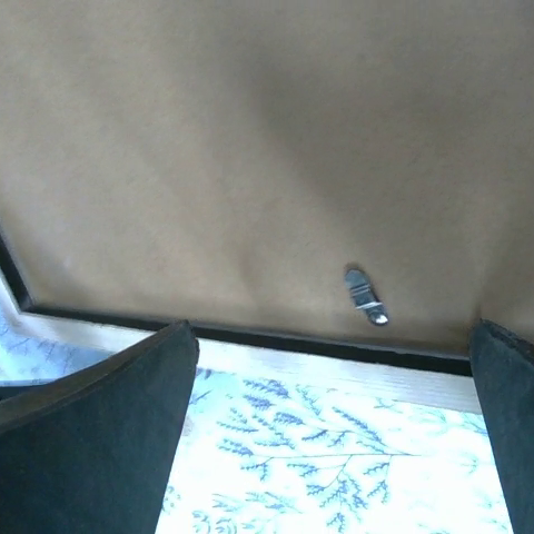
the brown board at (532, 152) lateral offset from jaws: 2.0 inches right
the small metal clip at (364, 299) from gripper fingertips: 0.7 inches
